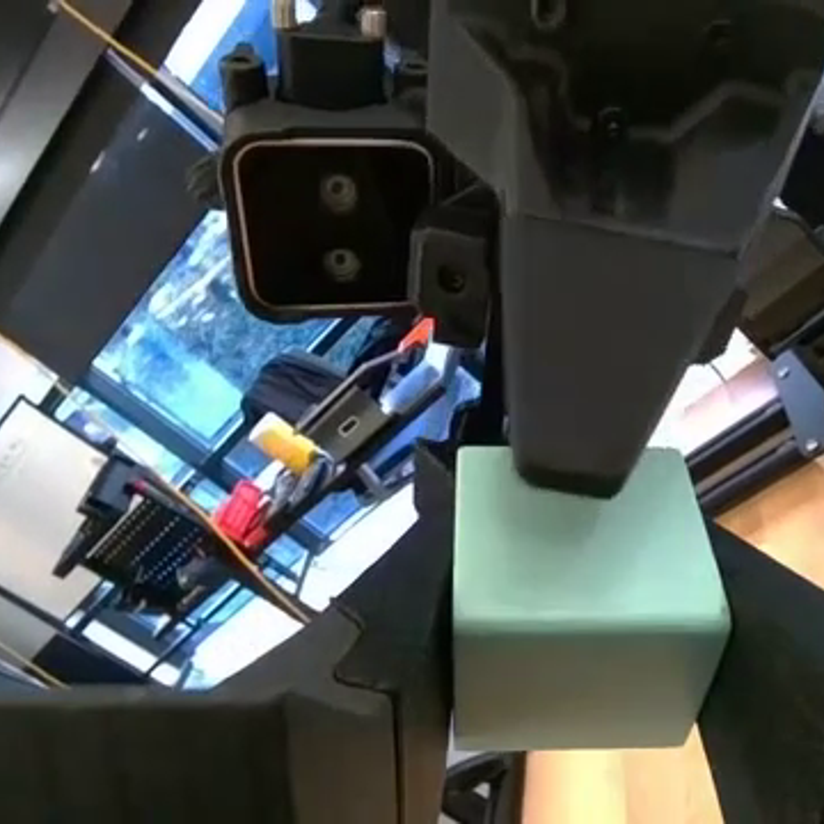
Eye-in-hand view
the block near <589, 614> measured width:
2.9 centimetres
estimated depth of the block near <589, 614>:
8.2 centimetres
